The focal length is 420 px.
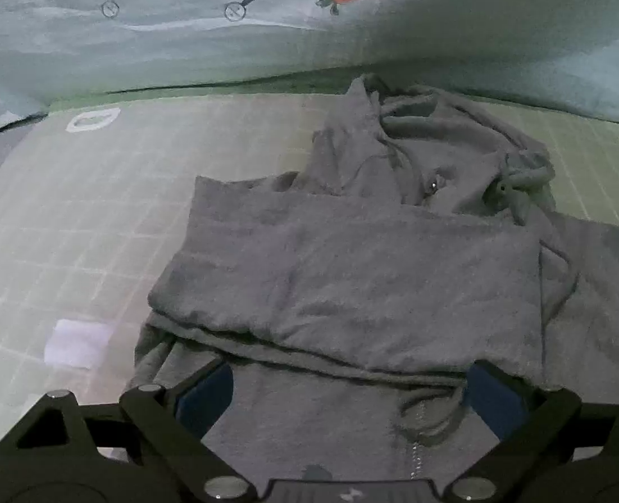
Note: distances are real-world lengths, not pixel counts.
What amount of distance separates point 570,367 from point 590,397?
23 millimetres

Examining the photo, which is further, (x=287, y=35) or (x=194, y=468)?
(x=287, y=35)

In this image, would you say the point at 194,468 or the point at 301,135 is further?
the point at 301,135

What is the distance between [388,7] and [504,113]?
192 millimetres

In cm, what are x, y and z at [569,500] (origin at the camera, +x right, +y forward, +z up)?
(3.9, 4.7, -3.8)

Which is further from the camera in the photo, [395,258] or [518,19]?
[518,19]

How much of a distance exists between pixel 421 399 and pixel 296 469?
7.8 cm

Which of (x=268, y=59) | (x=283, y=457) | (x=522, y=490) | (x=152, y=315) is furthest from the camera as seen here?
(x=268, y=59)

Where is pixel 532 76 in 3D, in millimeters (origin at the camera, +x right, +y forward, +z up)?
(288, 463, 237)

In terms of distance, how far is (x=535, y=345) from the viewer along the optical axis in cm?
20.5

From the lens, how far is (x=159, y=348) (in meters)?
0.246

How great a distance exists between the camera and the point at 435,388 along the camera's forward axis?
216 millimetres

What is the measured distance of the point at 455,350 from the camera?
0.696 ft

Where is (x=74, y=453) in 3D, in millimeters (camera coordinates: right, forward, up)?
(-47, 65, -38)

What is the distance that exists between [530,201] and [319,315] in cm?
20.3

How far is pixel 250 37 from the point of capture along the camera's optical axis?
1.545ft

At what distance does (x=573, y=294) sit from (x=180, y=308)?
257mm

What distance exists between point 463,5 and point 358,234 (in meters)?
0.325

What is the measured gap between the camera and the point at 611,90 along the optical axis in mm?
427

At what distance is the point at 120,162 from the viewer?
0.446 m

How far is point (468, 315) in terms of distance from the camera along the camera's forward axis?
0.227 metres

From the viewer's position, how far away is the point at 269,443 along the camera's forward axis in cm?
20.3

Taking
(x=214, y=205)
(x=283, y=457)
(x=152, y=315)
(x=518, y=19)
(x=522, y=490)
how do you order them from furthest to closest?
(x=518, y=19) → (x=214, y=205) → (x=152, y=315) → (x=283, y=457) → (x=522, y=490)
